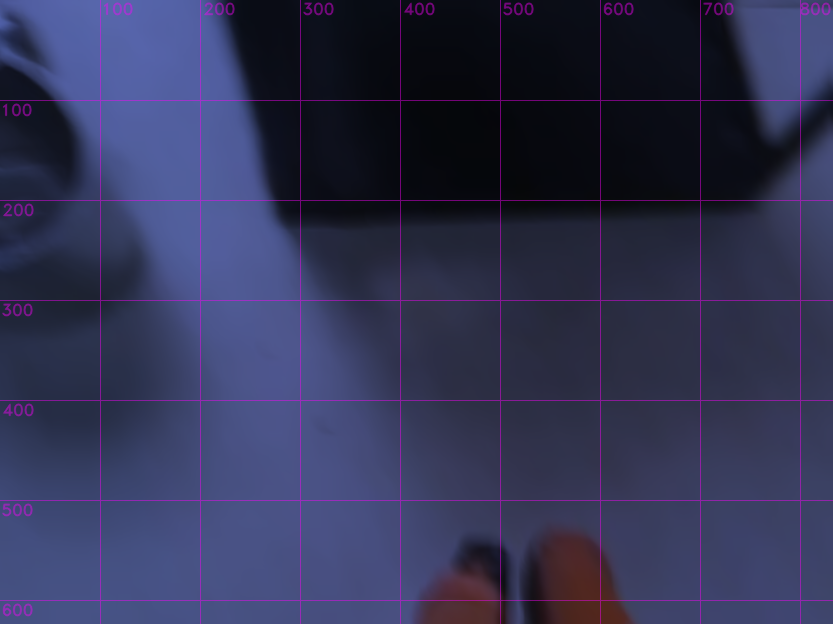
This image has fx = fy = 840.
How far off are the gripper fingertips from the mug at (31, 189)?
31.7 cm.
